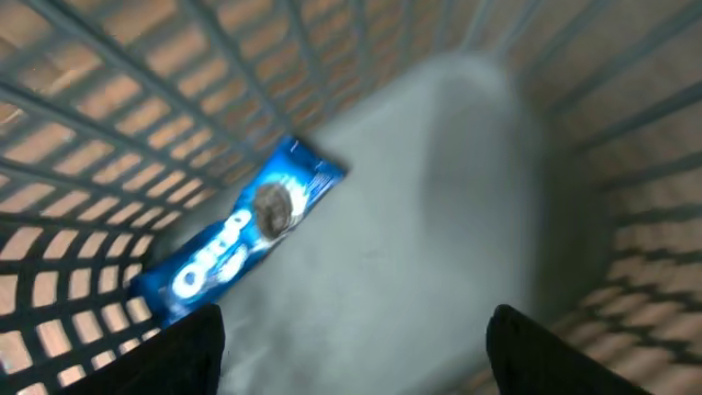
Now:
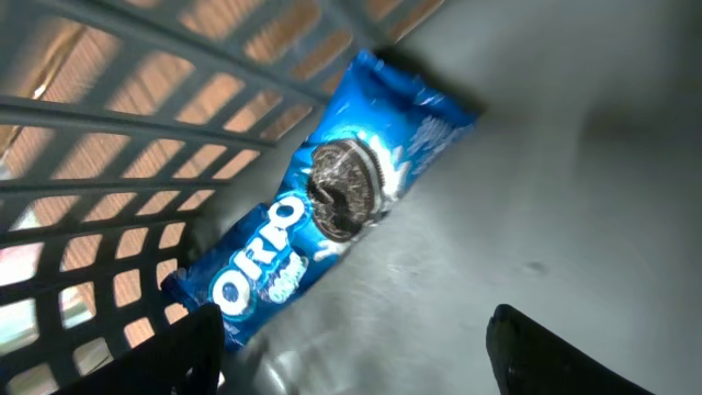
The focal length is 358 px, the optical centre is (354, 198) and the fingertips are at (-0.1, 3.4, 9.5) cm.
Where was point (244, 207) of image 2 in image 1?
[197, 228]
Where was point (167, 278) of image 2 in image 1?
[131, 277]
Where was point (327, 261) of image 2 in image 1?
[260, 253]
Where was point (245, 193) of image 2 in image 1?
[198, 221]
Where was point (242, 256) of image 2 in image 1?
[203, 252]
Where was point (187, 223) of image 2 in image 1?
[153, 238]
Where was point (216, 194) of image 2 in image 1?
[180, 218]
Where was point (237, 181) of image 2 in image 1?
[195, 212]
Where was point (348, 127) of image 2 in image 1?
[275, 177]
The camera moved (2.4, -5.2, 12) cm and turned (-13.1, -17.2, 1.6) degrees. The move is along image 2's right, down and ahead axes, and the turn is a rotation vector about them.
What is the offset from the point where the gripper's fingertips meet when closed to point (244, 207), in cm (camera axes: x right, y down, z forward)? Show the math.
Match in image 1: (197, 228)
Lens distortion: small
With the camera's turn undone = (197, 228) rotated by (13.1, 17.2, -1.6) degrees = (313, 149)
Parallax in x = 313 − 244 = 69 px
Pixels from centre = 313 − 354 = -41 px
Depth = (focal length × move right − pixels from centre × move ahead) ÷ parallax = (358 × 2.4 − (-41) × 12) ÷ 69 = (859.2 − (-492)) ÷ 69 = 1351.2 ÷ 69 = 19.6 cm
Right of the camera = (x − centre x) × depth ÷ focal length = (244 − 354) × 19.6 ÷ 358 = -6.0 cm
Down from the camera = (y − centre y) × depth ÷ focal length = (207 − 198) × 19.6 ÷ 358 = 0.5 cm
From the fingertips = (right, down, depth) − fingertips = (-6.0, 0.5, 19.6) − (-0.1, 3.4, 9.5) = (-5.9, -2.9, 10.1) cm
Between the fingers? no
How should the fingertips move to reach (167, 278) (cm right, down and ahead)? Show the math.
Match in image 1: (131, 277)
Lens distortion: small
With the camera's turn undone = (131, 277) rotated by (13.1, 17.2, -1.6) degrees = (264, 193)
Parallax in x = 264 − 167 = 97 px
Pixels from centre = 264 − 354 = -90 px
Depth = (focal length × move right − pixels from centre × move ahead) ÷ parallax = (358 × 2.4 − (-90) × 12) ÷ 97 = (859.2 − (-1080)) ÷ 97 = 1939.2 ÷ 97 = 20.0 cm
Right of the camera = (x − centre x) × depth ÷ focal length = (167 − 354) × 20.0 ÷ 358 = -10.4 cm
Down from the camera = (y − centre y) × depth ÷ focal length = (278 − 198) × 20.0 ÷ 358 = 4.5 cm
From the fingertips = (right, down, depth) − fingertips = (-10.4, 4.5, 20.0) − (-0.1, 3.4, 9.5) = (-10.3, 1.1, 10.5) cm
Between the fingers? no
